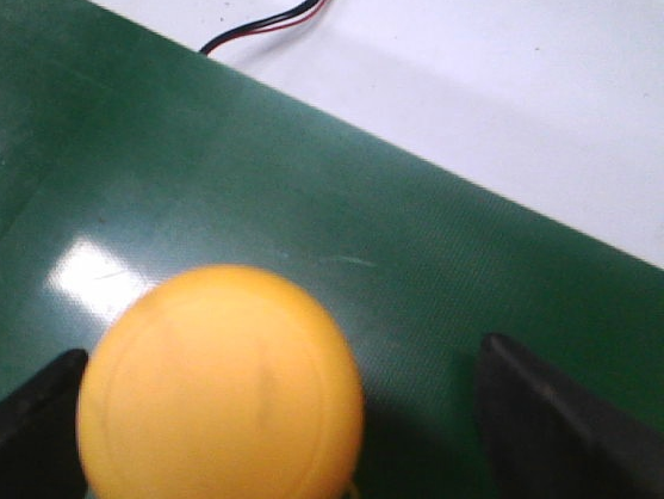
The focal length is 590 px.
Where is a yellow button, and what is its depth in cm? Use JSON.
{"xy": [219, 401], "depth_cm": 8.4}
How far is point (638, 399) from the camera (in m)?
0.139
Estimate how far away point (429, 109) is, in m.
0.245
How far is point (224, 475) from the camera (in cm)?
8.1
